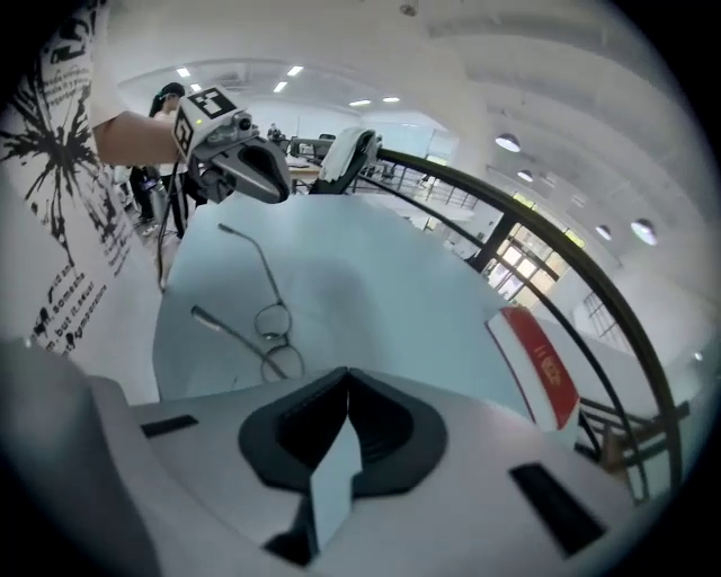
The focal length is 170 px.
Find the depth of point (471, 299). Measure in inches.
It's about 15.8 inches away.
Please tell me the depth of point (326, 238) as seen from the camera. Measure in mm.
Somewhere near 463 millimetres.
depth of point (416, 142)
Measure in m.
Roughly 4.354 metres.
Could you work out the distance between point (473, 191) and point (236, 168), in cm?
Just about 85.4 centimetres.
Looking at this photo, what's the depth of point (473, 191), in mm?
That's 599 millimetres.
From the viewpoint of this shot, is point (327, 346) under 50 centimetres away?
yes
